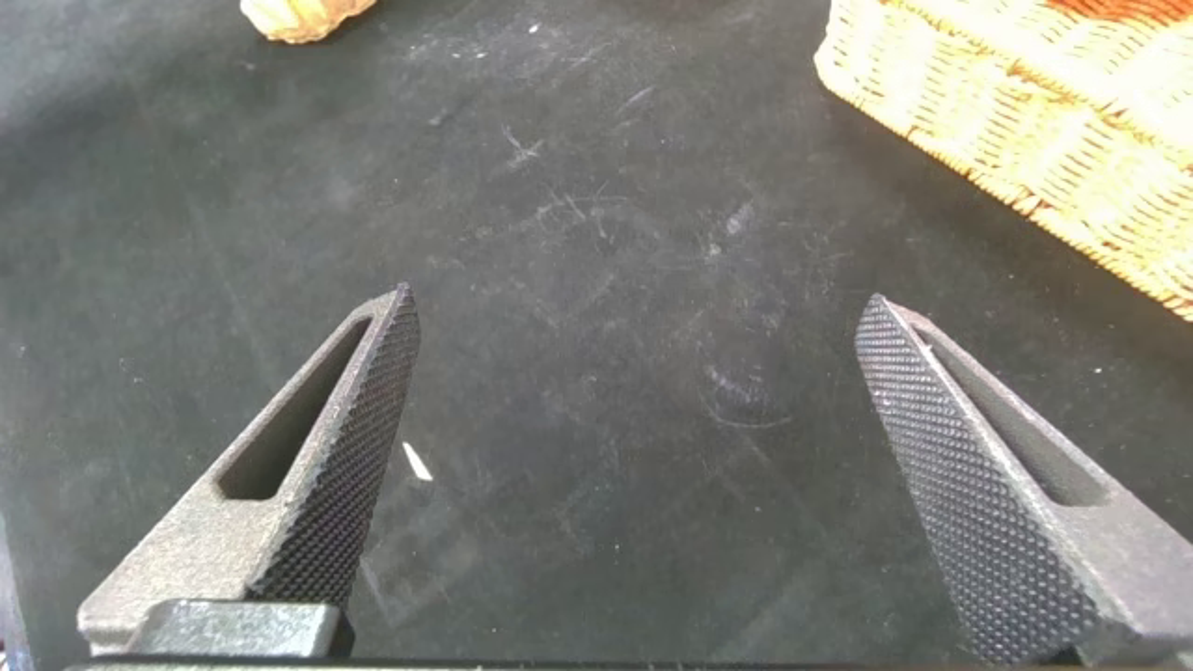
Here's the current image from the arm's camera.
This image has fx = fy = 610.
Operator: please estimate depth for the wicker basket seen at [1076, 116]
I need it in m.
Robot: 0.207 meters.
